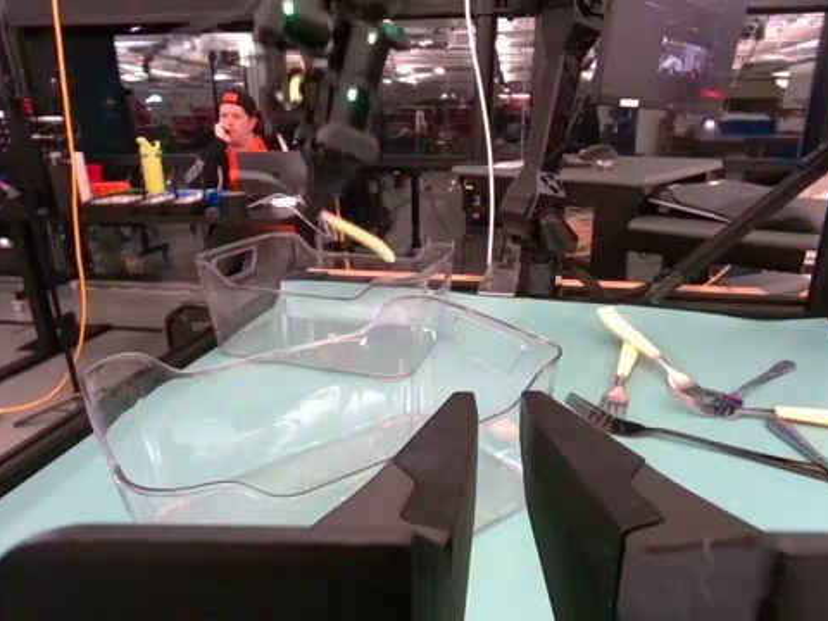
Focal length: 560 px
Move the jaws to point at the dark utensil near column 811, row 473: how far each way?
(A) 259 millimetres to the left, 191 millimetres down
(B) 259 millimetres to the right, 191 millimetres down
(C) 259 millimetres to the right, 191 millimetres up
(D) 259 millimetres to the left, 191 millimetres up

B

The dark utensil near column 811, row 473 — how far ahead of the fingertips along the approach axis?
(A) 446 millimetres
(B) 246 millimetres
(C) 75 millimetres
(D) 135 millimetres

B

